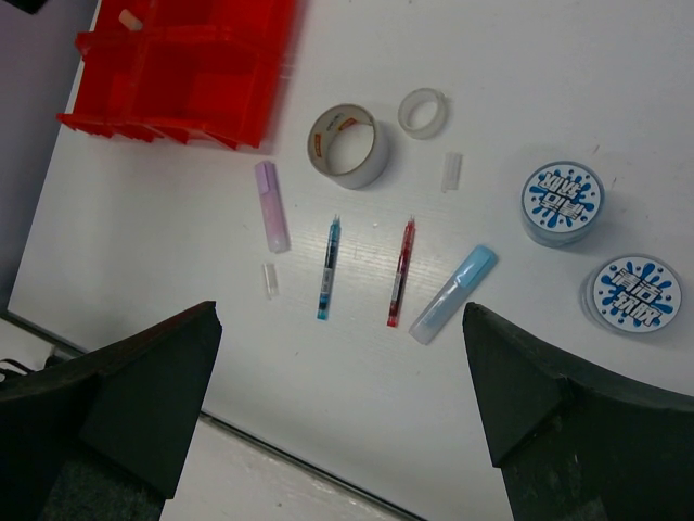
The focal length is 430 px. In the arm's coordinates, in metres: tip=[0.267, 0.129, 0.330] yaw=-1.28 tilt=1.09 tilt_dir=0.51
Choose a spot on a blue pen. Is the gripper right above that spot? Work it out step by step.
Blue pen: pixel (333, 241)
Where the gripper would land: (468, 325)
Error right in the image ≈ -0.149 m
Error up in the image ≈ 0.097 m
Image right, in the arm's axes = (cos(yaw), sin(yaw)) = (cos(-1.28), sin(-1.28)) = (0.287, -0.958)
Image up, in the arm's axes = (-sin(yaw), cos(yaw)) = (0.958, 0.287)
Move = error right × image right + error up × image up = -0.149 × (0.287, -0.958) + 0.097 × (0.958, 0.287) = (0.050, 0.171) m
New position = tip + move = (0.267, 0.129) + (0.050, 0.171) = (0.317, 0.300) m
Length of the move = √(0.050² + 0.171²) = 0.178 m
Lined up (within 0.02 m)? 0.178 ≥ 0.02, so no
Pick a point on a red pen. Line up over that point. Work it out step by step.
Red pen: pixel (408, 238)
Where the gripper would land: (468, 325)
Error right in the image ≈ -0.060 m
Error up in the image ≈ 0.094 m
Image right, in the arm's axes = (cos(yaw), sin(yaw)) = (cos(-1.28), sin(-1.28)) = (0.287, -0.958)
Image up, in the arm's axes = (-sin(yaw), cos(yaw)) = (0.958, 0.287)
Move = error right × image right + error up × image up = -0.060 × (0.287, -0.958) + 0.094 × (0.958, 0.287) = (0.073, 0.084) m
New position = tip + move = (0.267, 0.129) + (0.073, 0.084) = (0.340, 0.213) m
Length of the move = √(0.073² + 0.084²) = 0.111 m
Lined up to begin with (within 0.02 m)? 0.111 ≥ 0.02, so no
